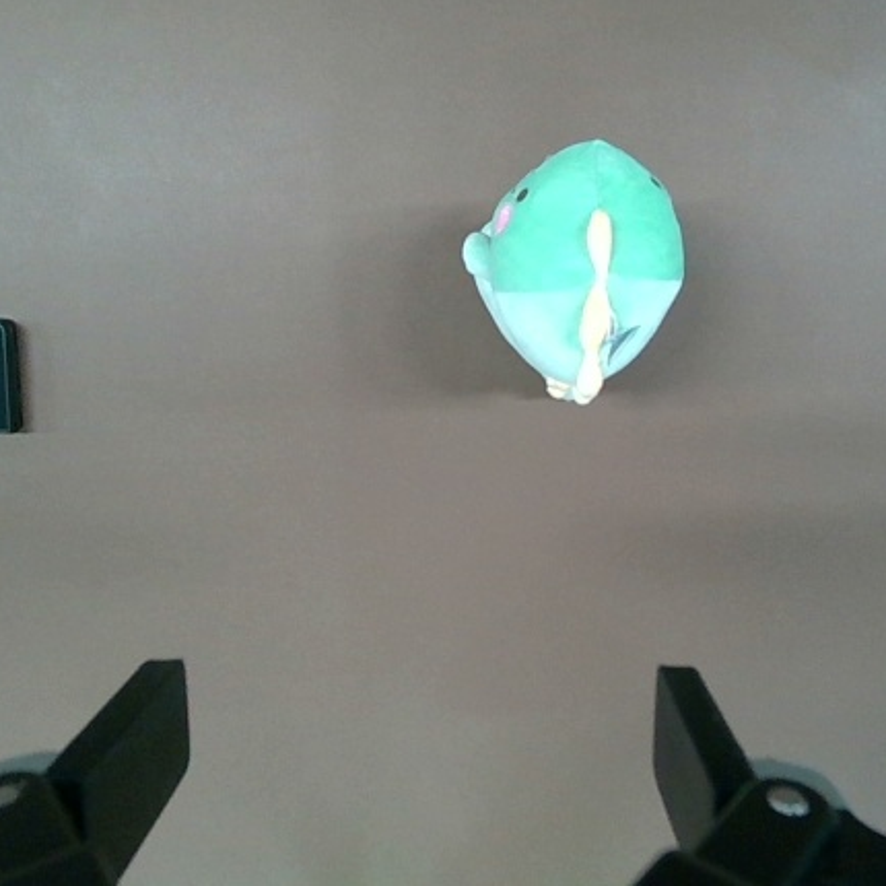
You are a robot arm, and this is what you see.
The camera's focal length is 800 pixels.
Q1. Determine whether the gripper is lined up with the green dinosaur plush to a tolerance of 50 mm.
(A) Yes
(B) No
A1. (B) No

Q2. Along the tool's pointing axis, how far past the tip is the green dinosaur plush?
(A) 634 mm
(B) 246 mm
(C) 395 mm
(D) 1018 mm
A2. (B) 246 mm

